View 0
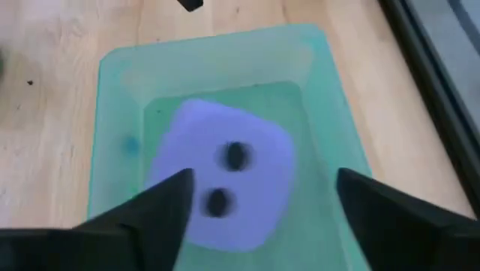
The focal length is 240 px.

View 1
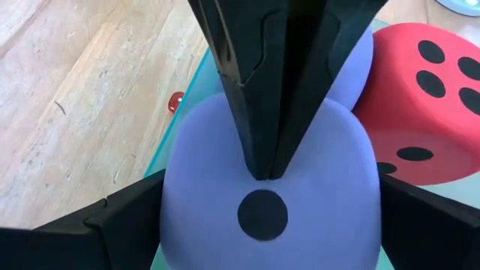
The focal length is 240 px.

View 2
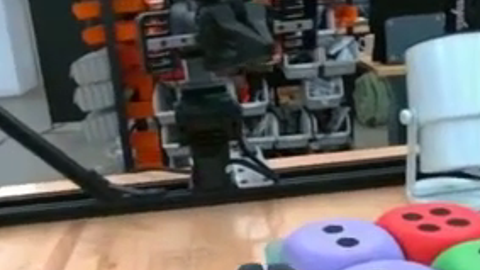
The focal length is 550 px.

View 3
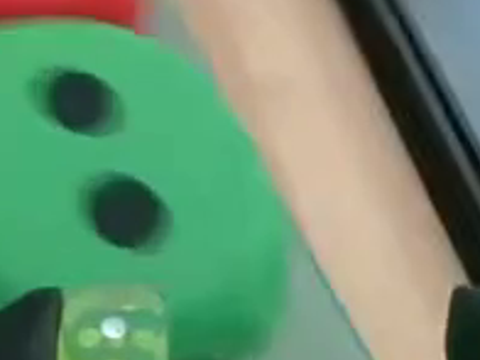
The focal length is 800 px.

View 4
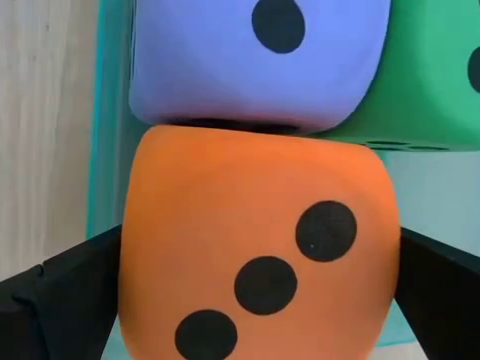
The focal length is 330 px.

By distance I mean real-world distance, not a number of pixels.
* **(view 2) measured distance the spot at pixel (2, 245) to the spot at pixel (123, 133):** 2.062 metres
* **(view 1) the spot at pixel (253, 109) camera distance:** 0.069 metres
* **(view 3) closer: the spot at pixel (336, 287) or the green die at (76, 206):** The green die at (76, 206)
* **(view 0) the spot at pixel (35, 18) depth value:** 0.305 metres
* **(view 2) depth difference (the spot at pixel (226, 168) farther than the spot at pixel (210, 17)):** 0.227 metres
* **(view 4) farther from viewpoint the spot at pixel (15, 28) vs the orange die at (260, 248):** The spot at pixel (15, 28)
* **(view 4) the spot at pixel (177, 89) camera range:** 0.090 metres
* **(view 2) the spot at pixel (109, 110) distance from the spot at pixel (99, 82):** 0.155 metres
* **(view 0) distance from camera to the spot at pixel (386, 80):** 0.255 metres
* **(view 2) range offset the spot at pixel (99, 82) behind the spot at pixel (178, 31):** 2.238 metres
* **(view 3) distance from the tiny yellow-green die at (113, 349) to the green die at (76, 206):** 0.045 metres
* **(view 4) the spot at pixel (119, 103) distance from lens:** 0.154 metres
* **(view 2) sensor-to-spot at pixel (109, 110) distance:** 2.864 metres
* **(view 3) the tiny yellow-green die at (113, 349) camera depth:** 0.102 metres
